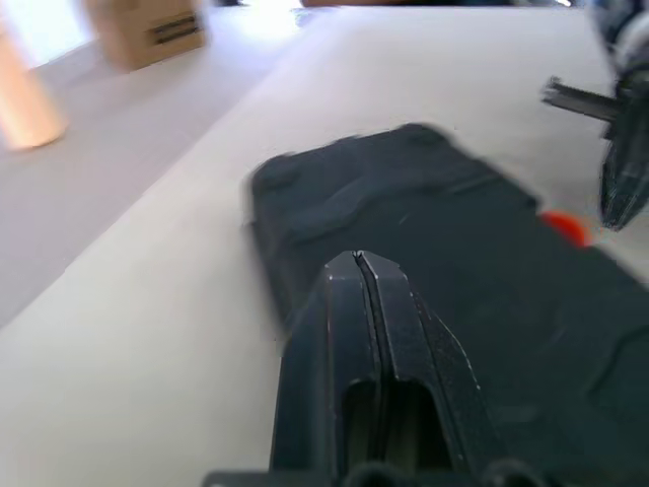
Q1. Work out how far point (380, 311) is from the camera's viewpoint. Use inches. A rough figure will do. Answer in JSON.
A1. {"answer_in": 3}

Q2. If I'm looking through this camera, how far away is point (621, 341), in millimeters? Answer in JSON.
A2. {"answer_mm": 140}

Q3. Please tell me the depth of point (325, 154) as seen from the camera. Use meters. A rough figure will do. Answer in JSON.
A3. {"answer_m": 0.23}

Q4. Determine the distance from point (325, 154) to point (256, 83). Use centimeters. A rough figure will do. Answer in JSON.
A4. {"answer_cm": 24}

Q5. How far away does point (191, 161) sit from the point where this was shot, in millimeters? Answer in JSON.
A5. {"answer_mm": 321}

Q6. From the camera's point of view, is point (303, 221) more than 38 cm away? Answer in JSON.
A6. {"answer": false}

